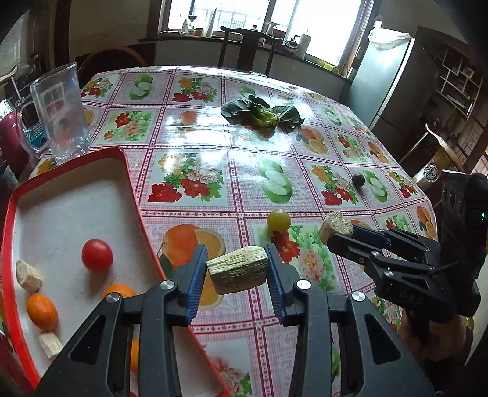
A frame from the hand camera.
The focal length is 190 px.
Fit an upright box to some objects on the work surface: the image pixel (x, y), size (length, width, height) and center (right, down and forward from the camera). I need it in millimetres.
1. green grape: [278, 220]; [27, 17, 21]; [39, 28, 214] mm

